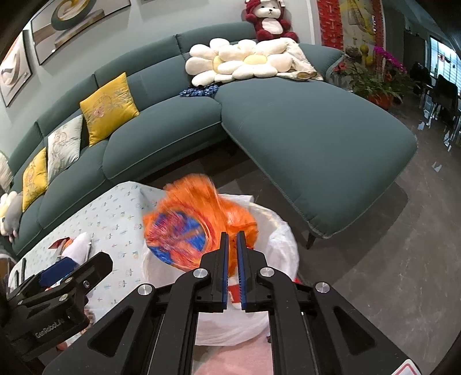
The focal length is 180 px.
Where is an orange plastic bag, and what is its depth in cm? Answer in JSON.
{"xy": [188, 221], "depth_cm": 15.0}
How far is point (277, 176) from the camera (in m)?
0.534
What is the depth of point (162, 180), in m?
1.126
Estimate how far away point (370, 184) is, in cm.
39.9
